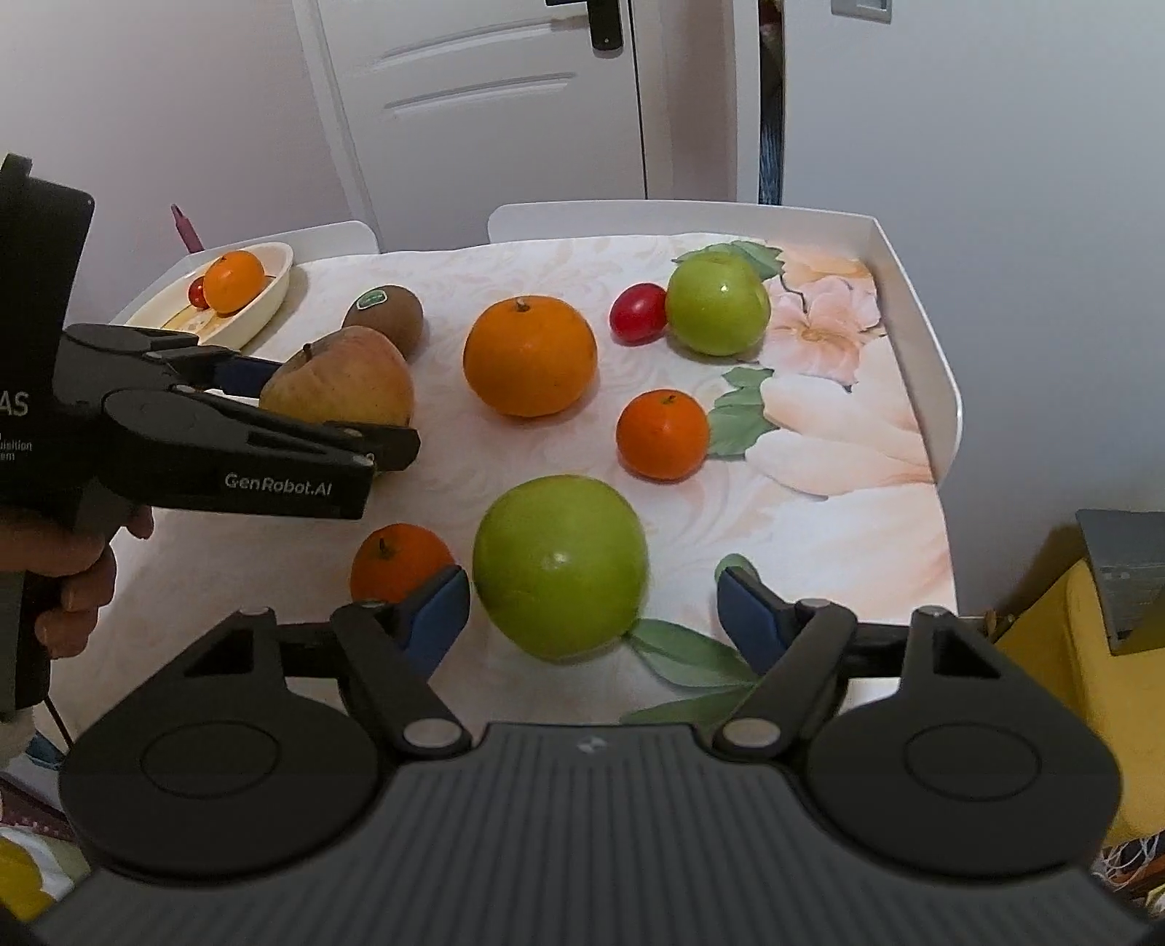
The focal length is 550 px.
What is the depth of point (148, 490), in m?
0.108
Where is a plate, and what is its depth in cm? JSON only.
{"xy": [167, 310], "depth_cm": 39.4}
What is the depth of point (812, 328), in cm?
27.9
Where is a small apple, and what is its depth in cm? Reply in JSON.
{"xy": [718, 300], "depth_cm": 24.3}
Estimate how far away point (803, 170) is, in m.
0.356
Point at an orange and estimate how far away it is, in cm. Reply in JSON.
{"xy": [531, 353], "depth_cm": 22.4}
